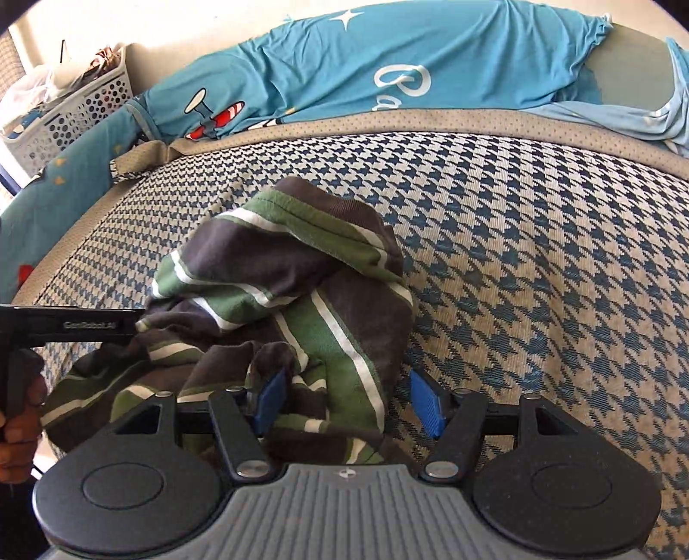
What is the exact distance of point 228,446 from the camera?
0.065m

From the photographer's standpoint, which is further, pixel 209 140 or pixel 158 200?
pixel 209 140

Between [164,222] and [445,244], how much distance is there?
355 mm

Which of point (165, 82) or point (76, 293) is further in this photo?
point (165, 82)

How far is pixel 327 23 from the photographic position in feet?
1.073

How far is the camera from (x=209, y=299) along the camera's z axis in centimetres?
17.8

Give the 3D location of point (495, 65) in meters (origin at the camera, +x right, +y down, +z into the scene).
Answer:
(0.178, -0.279, 0.276)

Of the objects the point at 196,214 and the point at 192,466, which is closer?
the point at 192,466

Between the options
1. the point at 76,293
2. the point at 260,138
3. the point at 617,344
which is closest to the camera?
the point at 617,344

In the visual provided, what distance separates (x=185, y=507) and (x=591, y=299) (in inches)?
9.23

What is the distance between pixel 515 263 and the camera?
201 mm

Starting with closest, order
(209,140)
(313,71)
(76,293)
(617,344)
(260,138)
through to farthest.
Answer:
(617,344)
(76,293)
(313,71)
(260,138)
(209,140)

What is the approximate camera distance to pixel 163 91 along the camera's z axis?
0.492m

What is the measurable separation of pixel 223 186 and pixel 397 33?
0.308m

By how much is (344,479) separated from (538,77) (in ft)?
1.398

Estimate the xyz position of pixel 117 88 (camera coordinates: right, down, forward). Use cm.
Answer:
(-57.5, -53.0, 51.9)

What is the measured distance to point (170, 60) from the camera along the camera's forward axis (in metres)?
0.508

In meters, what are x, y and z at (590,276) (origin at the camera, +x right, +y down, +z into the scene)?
(0.172, -0.016, 0.179)

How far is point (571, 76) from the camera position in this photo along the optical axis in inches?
9.05

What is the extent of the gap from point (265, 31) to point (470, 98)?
40.0 cm

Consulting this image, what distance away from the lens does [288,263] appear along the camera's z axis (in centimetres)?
17.2

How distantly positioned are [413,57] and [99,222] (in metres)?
0.575

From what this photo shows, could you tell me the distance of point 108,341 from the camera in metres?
0.160
